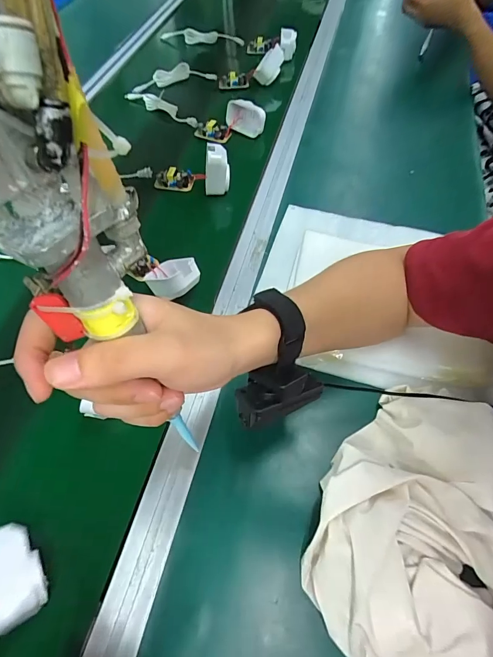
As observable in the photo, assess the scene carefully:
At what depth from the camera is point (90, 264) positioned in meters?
0.153

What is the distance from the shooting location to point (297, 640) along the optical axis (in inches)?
11.44

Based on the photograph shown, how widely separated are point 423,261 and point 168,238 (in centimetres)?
50.9

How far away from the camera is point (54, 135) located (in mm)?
101

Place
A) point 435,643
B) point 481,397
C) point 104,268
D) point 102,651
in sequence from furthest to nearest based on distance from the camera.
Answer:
1. point 481,397
2. point 102,651
3. point 435,643
4. point 104,268

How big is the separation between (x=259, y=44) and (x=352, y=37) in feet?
0.735

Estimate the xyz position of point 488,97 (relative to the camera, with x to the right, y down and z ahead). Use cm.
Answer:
(55.7, -53.3, 82.4)

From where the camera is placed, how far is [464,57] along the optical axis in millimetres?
797

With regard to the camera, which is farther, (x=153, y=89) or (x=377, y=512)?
(x=153, y=89)

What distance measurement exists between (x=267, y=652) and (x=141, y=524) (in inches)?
5.54

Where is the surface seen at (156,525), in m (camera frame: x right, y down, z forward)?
(-0.082, 0.177, 0.329)

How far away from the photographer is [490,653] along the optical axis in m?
0.251

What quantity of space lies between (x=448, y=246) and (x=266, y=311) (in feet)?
0.614

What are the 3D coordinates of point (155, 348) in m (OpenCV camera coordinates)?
(-0.046, 0.010, 0.180)

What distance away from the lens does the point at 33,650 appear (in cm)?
35.0

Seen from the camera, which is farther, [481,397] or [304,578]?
[481,397]

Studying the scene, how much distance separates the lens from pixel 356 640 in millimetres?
267

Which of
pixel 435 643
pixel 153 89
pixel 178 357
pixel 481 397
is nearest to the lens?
pixel 178 357

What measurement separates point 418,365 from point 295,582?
0.234m

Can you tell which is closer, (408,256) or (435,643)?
(435,643)

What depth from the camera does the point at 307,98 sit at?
27.41 inches

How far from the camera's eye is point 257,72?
0.723m

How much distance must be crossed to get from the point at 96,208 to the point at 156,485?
0.288 meters
